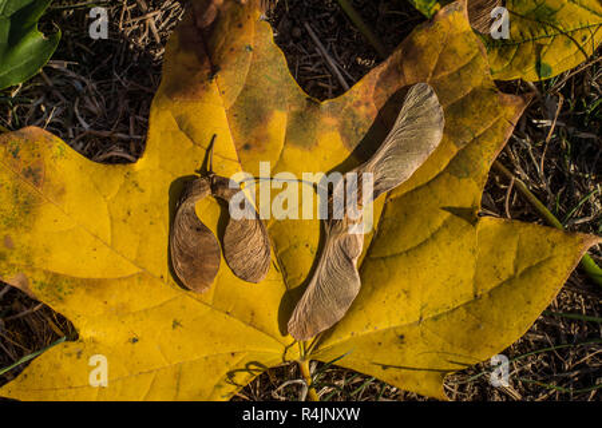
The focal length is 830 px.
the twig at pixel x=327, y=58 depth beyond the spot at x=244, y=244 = 4 cm.
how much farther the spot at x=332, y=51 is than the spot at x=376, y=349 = 4 cm.
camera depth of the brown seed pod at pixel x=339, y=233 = 23 cm.
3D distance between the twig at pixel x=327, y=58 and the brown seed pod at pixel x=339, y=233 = 7 cm.
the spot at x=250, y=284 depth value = 23 cm.
